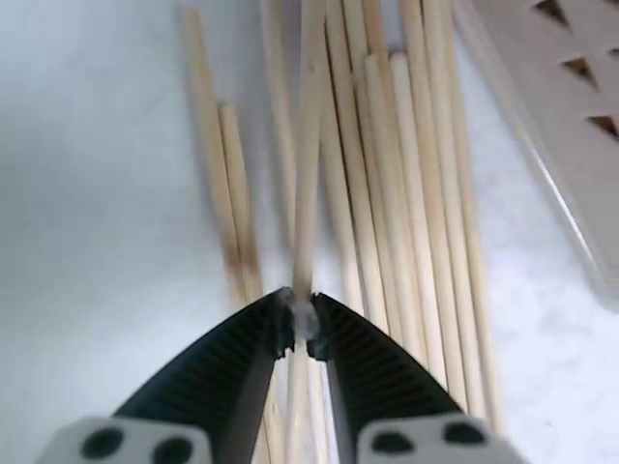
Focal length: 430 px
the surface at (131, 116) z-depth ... 123mm
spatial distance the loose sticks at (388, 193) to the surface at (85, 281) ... 95mm
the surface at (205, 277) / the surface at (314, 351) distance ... 41mm
